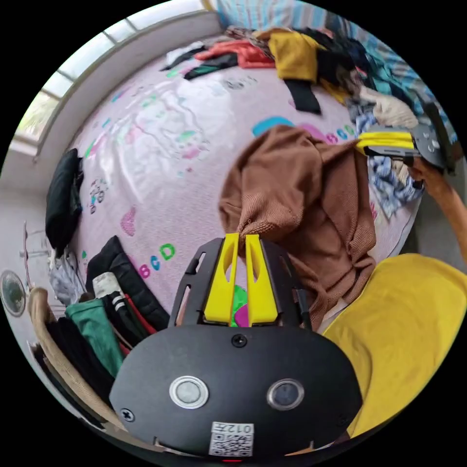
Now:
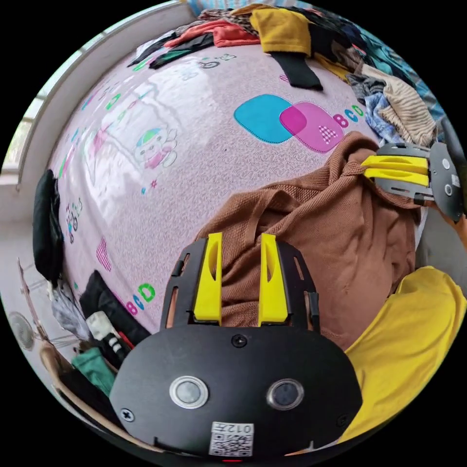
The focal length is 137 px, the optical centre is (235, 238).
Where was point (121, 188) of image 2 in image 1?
[158, 170]
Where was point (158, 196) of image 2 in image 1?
[191, 178]
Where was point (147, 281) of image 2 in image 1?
[169, 242]
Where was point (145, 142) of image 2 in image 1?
[183, 139]
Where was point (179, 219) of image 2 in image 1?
[207, 196]
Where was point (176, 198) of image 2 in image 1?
[206, 181]
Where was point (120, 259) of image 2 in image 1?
[147, 225]
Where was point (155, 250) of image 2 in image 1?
[182, 217]
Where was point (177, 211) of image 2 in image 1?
[206, 190]
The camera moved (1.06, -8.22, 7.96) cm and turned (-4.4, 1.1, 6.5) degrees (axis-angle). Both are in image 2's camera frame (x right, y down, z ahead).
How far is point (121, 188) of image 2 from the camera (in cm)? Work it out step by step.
Same point in image 1: (158, 170)
Lens distortion: too large to triangulate
Estimated depth ≈ 23.7 cm
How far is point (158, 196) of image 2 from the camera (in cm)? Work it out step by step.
Same point in image 1: (191, 178)
Lens distortion: too large to triangulate
Estimated depth ≈ 22.5 cm
